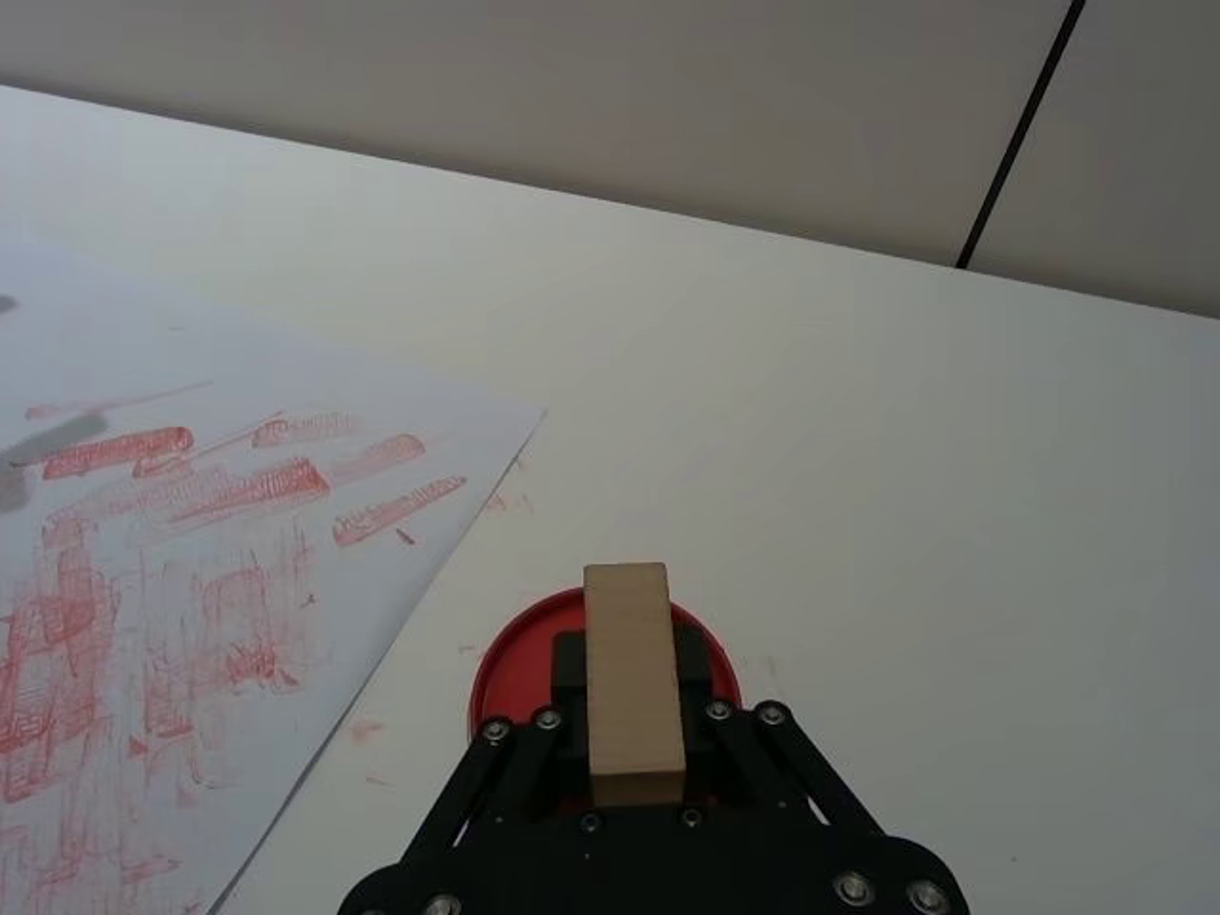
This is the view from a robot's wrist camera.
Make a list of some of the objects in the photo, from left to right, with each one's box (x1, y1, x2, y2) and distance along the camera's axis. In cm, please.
- white paper sheet: [0, 234, 541, 915]; 22.0 cm
- red round lid: [469, 587, 742, 736]; 18.3 cm

